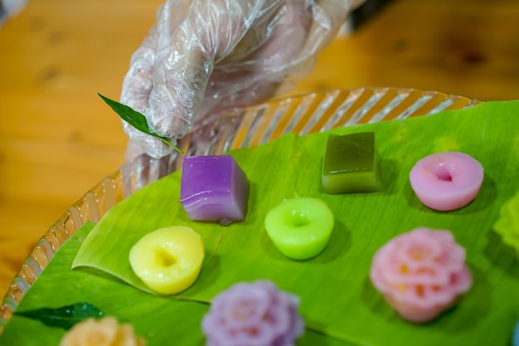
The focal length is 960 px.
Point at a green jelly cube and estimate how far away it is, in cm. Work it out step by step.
Position in the image: (351, 164)
Edges: (348, 192), (356, 134)
Size in pixels = √((356 - 348)² + (192 - 134)²) = 59 px
True size ≈ 3.1 cm
Distance from the camera = focal length · true size / size in pixels = 960 · 3.1 / 59 = 50.4 cm
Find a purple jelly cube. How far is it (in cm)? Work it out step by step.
Position in the image: (214, 188)
Edges: (184, 161), (244, 217)
Size in pixels = √((244 - 184)² + (217 - 161)²) = 82 px
True size ≈ 4.4 cm
Distance from the camera = focal length · true size / size in pixels = 960 · 4.4 / 82 = 51.5 cm
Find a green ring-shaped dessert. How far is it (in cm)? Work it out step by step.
Position in the image: (300, 226)
Edges: (267, 232), (333, 221)
Size in pixels = √((333 - 267)² + (232 - 221)²) = 67 px
True size ≈ 3.4 cm
Distance from the camera = focal length · true size / size in pixels = 960 · 3.4 / 67 = 48.7 cm
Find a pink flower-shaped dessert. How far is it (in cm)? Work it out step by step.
Position in the image: (421, 273)
Edges: (371, 281), (466, 265)
Size in pixels = √((466 - 371)² + (281 - 265)²) = 96 px
True size ≈ 4.4 cm
Distance from the camera = focal length · true size / size in pixels = 960 · 4.4 / 96 = 44.0 cm
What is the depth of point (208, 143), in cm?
58.2
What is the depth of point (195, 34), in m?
0.544
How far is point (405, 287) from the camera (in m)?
0.437
